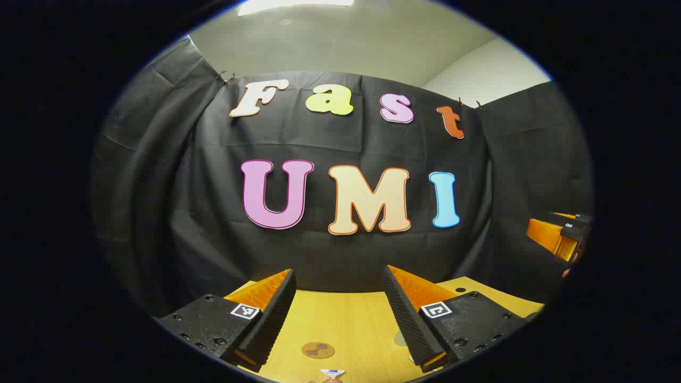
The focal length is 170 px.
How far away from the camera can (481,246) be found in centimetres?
65.8

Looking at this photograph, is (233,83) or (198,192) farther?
(233,83)

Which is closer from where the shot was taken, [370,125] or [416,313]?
[416,313]

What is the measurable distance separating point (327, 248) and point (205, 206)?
58.5cm

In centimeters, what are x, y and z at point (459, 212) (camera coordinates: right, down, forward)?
(58.2, 9.7, 68.3)

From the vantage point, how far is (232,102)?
70.4 centimetres

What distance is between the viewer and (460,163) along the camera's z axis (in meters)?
0.725

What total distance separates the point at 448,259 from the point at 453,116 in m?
0.950

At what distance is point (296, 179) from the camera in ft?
2.117

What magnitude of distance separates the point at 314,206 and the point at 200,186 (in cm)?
55.3

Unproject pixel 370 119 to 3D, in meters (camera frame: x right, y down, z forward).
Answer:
(0.147, -0.414, 0.745)

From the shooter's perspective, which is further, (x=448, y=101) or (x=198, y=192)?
(x=448, y=101)

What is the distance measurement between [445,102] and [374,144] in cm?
71.5

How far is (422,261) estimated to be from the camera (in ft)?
2.161

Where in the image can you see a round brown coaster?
(318,350)

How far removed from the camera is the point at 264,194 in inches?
25.18

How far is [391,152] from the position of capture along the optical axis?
28.06 inches

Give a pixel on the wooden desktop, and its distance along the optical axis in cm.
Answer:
(351, 319), 43.6 cm

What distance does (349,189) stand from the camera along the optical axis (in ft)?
2.188
